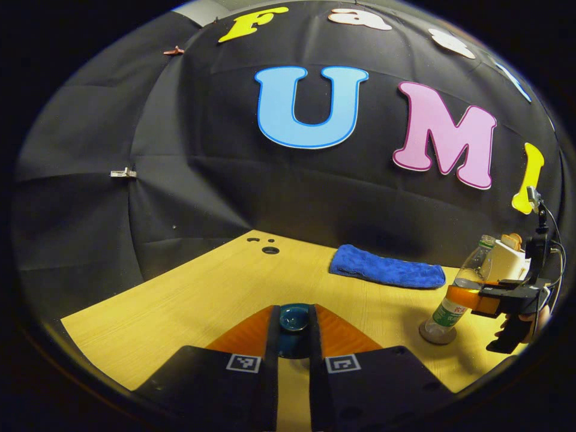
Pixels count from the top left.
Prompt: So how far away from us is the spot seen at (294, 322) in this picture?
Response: 11.9 cm

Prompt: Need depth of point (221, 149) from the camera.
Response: 58.1 cm

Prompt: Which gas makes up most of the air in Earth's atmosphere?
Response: Nitrogen makes up most of Earth's atmosphere.

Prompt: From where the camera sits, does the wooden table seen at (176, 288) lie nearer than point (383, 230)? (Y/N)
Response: Y

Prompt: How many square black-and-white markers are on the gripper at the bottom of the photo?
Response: Two markers.

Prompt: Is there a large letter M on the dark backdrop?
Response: Yes, a large pink letter M is on the backdrop.

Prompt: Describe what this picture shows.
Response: A gripper with orange fingers holds a teal object over a light wooden table with a blue towel, while another gripper holds a clear bottle on the right and colourful letters hang on a black backdrop.

